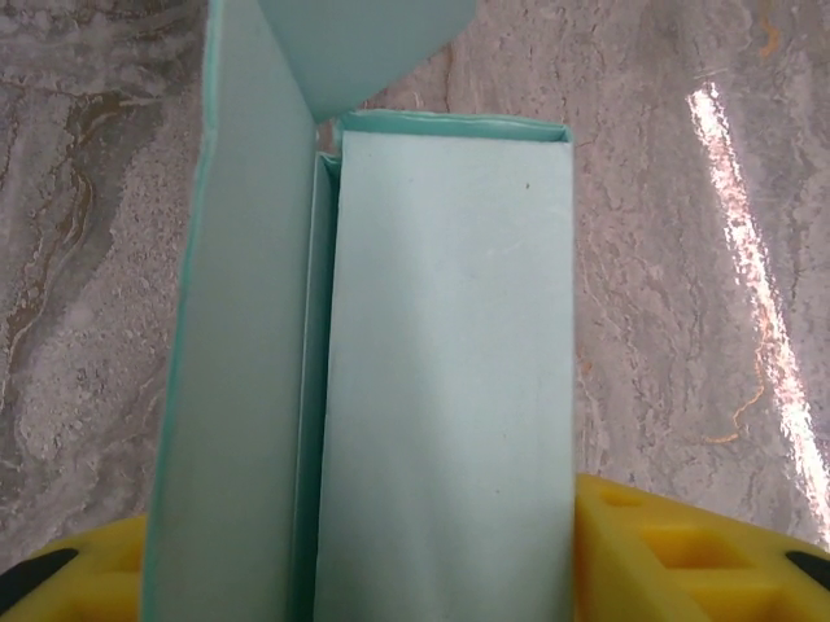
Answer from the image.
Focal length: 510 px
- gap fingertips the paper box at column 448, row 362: 3.1 cm
